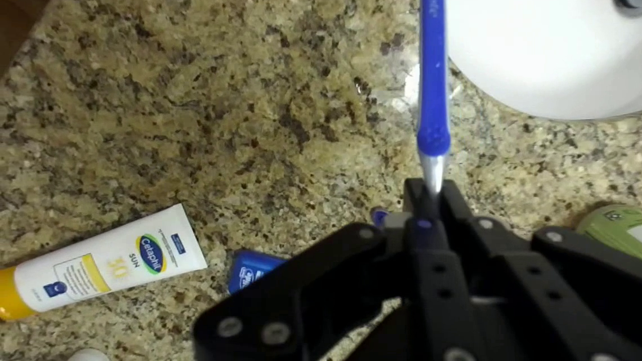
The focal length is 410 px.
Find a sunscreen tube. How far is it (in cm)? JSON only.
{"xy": [107, 262], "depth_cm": 33.0}
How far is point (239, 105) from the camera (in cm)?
31.9
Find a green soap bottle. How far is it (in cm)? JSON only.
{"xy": [636, 237], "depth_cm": 30.8}
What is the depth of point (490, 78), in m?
0.324
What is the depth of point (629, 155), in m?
0.349
